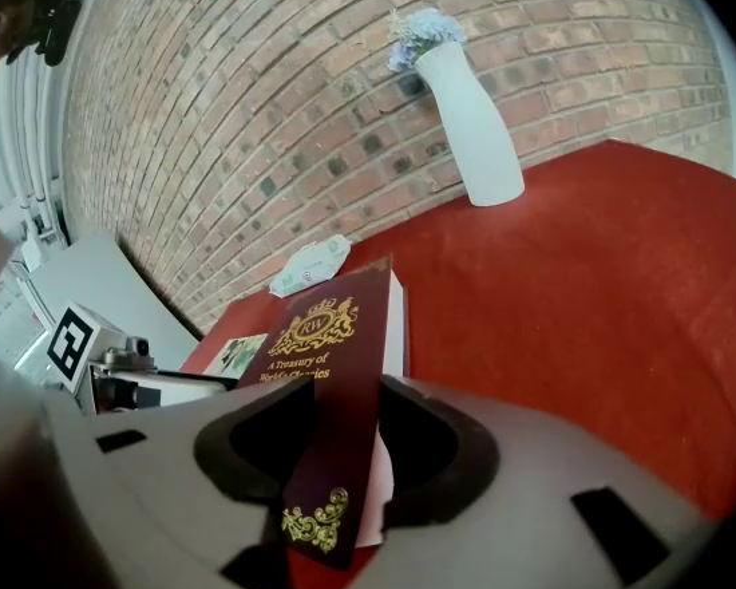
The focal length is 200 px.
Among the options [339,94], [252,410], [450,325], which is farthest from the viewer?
[339,94]

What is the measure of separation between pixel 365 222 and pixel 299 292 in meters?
0.214

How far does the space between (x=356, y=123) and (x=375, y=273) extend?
340 millimetres

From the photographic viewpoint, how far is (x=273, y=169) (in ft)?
1.246

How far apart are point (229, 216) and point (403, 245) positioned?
493mm

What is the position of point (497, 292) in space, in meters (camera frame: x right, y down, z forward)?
(0.114, -0.001, 0.166)

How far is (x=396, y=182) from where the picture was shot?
1.226 ft

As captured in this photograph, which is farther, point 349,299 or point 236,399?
point 349,299

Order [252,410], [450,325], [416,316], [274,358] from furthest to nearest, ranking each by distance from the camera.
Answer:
[416,316]
[450,325]
[274,358]
[252,410]

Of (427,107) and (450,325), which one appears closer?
(450,325)

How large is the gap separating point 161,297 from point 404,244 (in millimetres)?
1404

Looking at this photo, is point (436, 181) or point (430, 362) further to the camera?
point (436, 181)

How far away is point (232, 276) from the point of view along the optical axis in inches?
24.48

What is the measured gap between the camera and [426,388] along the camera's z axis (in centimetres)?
8.1

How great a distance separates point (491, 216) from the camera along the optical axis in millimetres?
257

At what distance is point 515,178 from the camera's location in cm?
23.7

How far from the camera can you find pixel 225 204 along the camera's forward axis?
1.470 ft

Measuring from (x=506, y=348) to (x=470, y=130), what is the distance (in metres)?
0.281

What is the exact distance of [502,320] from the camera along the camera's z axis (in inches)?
5.71

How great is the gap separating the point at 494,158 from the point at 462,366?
0.913 feet

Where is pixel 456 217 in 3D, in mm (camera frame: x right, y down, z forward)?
(148, -124, 309)

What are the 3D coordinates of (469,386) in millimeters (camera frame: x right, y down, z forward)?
(68, 61, 124)

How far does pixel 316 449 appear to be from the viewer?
91 millimetres
